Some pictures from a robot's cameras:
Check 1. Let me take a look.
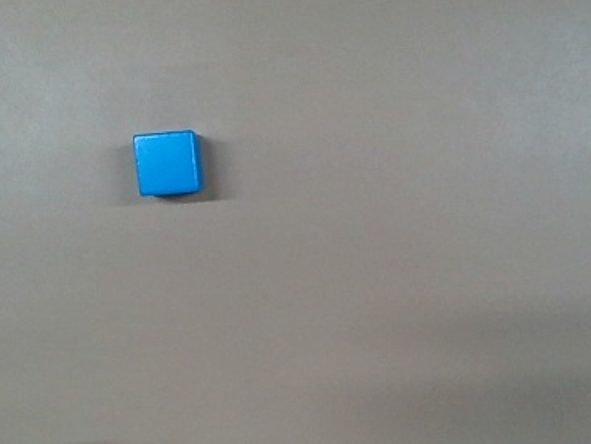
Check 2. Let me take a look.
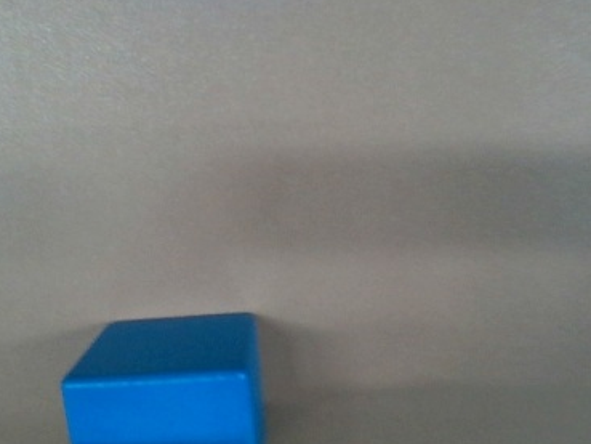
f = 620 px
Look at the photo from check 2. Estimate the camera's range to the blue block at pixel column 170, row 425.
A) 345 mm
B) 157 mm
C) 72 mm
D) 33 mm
B) 157 mm
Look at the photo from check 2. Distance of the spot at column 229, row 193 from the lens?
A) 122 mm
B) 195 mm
B) 195 mm
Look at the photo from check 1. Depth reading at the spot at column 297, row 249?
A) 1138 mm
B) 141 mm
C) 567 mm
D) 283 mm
C) 567 mm
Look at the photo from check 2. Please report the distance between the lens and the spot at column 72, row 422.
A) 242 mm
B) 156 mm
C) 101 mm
B) 156 mm
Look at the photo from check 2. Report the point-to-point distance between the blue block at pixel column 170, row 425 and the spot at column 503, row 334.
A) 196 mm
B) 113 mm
B) 113 mm
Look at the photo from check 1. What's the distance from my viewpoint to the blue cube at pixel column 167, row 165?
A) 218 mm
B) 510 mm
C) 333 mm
B) 510 mm
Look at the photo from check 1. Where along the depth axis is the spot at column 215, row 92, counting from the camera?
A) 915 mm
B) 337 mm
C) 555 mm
C) 555 mm
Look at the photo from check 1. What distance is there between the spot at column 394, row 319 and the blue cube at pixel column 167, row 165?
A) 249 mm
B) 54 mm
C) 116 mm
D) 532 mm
A) 249 mm
